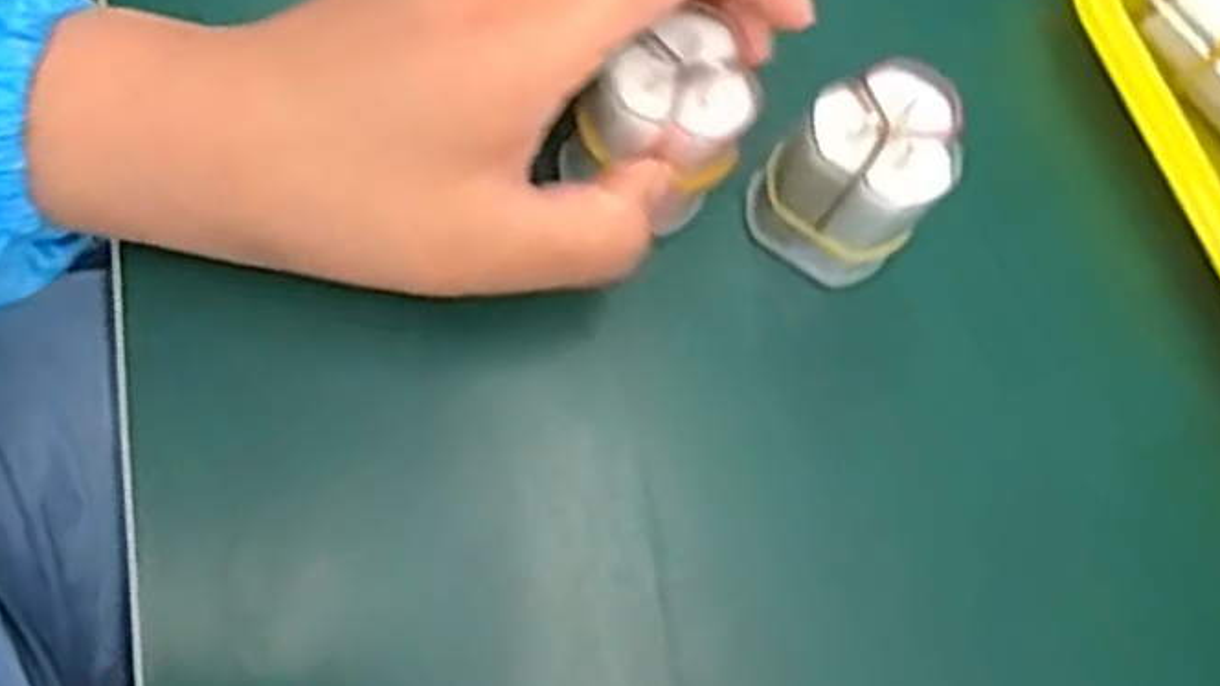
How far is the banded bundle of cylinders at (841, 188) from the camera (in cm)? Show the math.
Endpoints: (938, 73), (785, 264)
Real span ≈ 6.0 cm
Span in the image = √((938 - 785)² + (264 - 73)²) = 245 px
Focal length ≈ 1360 px
Depth = focal length · real span / span in the image = 1360 · 6.0 / 245 = 33.3 cm
